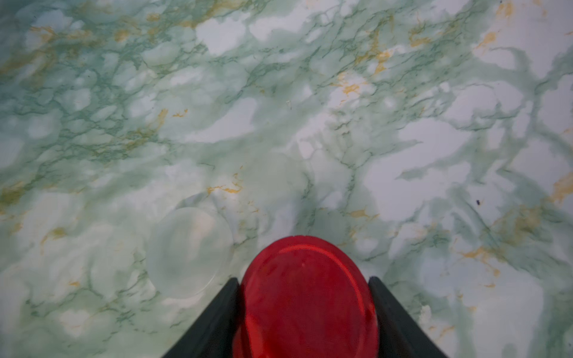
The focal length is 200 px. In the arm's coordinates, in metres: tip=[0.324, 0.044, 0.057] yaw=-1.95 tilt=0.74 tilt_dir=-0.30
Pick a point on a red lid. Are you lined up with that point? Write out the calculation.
Red lid: pixel (309, 306)
Going straight down, the gripper lands at: (298, 289)
Offset right in the image ≈ 0.005 m
Offset up in the image ≈ 0.000 m
Image right, in the arm's axes = (cos(yaw), sin(yaw)) = (cos(-1.95), sin(-1.95)) = (-0.370, -0.929)
Image up, in the arm's axes = (-sin(yaw), cos(yaw)) = (0.929, -0.370)
Move = offset right · image right + offset up · image up = 0.005 · (-0.370, -0.929) + 0.000 · (0.929, -0.370) = (-0.002, -0.005) m
Goal = tip + move = (0.324, 0.044) + (-0.002, -0.005) = (0.322, 0.039) m
Distance to move = √((-0.002)² + (-0.005)²) = 0.005 m
Lined up (within 0.02 m)? 0.005 < 0.02, so yes
